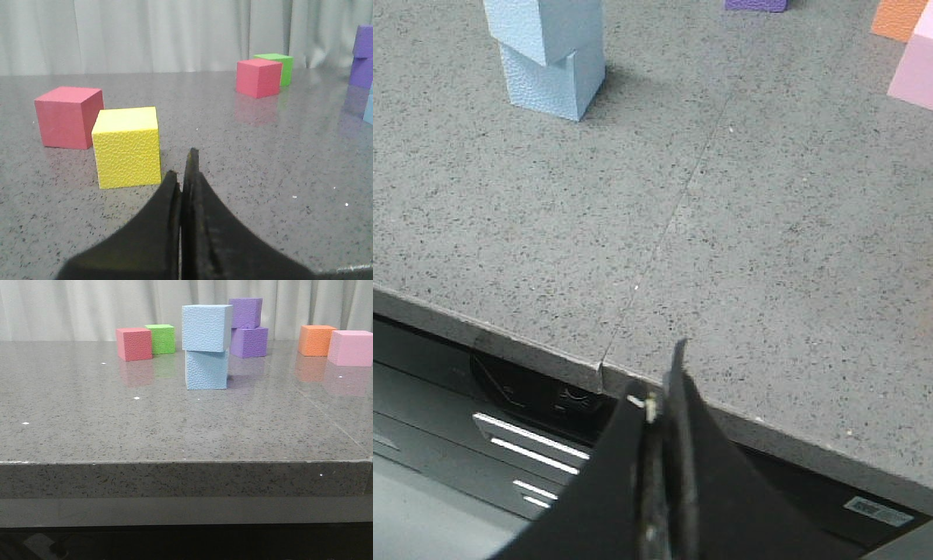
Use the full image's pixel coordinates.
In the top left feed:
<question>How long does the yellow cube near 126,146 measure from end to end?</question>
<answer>It measures roughly 0.083 metres.</answer>
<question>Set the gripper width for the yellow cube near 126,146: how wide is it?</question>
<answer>0.059 metres, roughly.</answer>
